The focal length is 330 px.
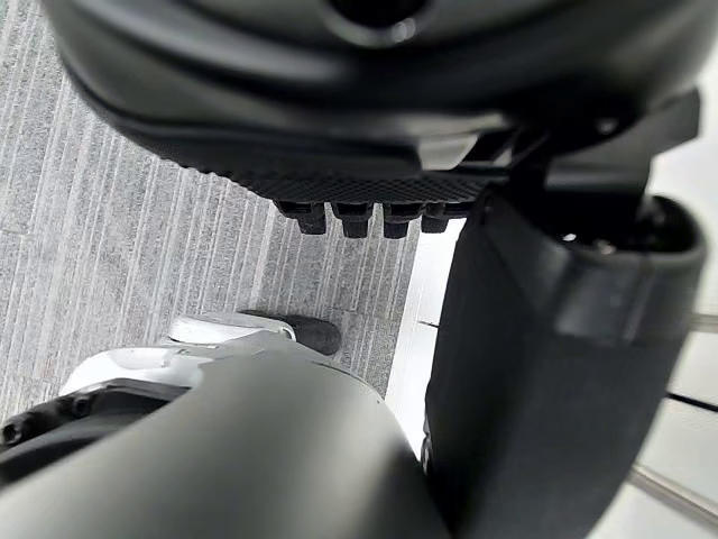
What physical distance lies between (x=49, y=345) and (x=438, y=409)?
0.72m

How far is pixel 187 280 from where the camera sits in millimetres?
567

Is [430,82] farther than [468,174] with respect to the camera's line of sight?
No

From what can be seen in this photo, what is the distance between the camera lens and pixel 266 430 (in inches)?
2.58

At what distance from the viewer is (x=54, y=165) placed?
53.1 cm

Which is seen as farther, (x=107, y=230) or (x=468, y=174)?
(x=107, y=230)

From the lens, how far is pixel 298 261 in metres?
0.60

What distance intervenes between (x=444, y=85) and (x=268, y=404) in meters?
0.07

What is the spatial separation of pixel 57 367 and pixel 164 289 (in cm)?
20.9

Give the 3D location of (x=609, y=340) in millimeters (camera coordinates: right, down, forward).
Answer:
(29, 7, 41)

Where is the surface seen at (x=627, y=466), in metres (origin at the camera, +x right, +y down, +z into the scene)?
(0.038, 0.027, 0.050)

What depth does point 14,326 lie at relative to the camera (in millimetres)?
525

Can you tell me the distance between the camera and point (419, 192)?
7.8 cm

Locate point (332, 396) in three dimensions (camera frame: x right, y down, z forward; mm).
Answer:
(-10, 27, 81)

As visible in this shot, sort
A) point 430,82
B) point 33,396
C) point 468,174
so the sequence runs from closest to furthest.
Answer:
1. point 430,82
2. point 468,174
3. point 33,396

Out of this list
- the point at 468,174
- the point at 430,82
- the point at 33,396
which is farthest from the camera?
the point at 33,396

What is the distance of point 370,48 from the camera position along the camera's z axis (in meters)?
0.04

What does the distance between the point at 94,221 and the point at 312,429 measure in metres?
0.66

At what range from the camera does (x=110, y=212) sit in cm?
54.7

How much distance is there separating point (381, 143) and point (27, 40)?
827 mm

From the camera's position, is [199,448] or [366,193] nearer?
[199,448]

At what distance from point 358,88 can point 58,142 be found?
73.3 centimetres

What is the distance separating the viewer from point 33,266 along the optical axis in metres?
0.53
